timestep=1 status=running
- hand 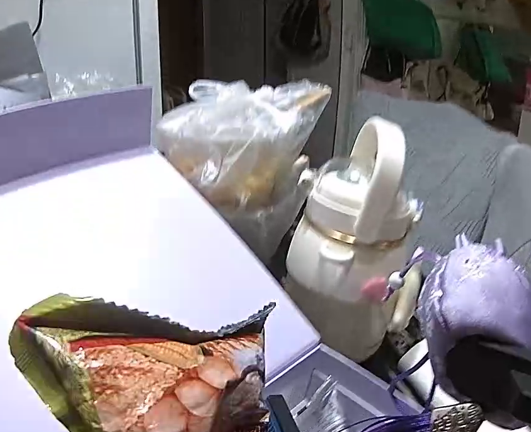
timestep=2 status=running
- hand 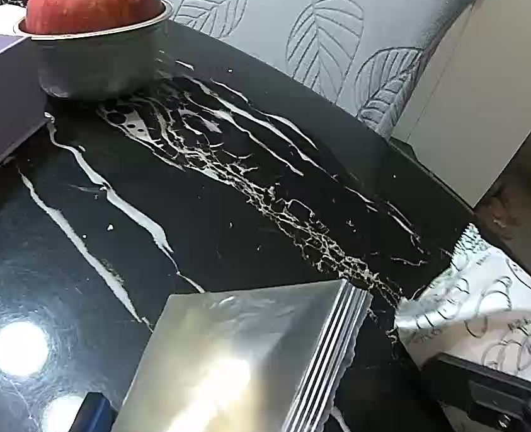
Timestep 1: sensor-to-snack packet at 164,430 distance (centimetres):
6.3
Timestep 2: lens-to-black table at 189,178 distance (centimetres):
18.8
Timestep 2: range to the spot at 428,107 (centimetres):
140.9
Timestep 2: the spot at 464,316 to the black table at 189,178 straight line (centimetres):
13.6
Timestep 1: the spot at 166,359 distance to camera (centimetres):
7.6
